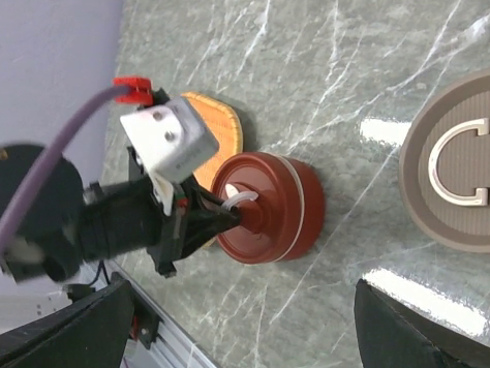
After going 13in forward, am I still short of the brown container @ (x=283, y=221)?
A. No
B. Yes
A
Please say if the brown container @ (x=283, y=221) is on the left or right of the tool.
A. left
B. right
B
